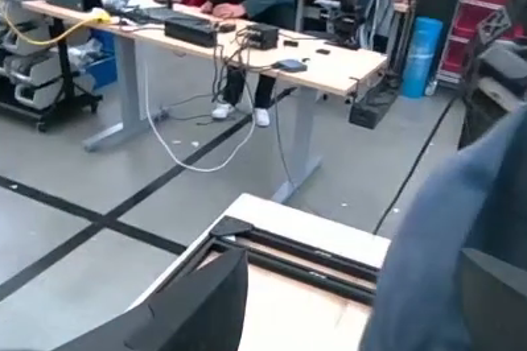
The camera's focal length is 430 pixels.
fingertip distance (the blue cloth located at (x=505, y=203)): 0.078 meters
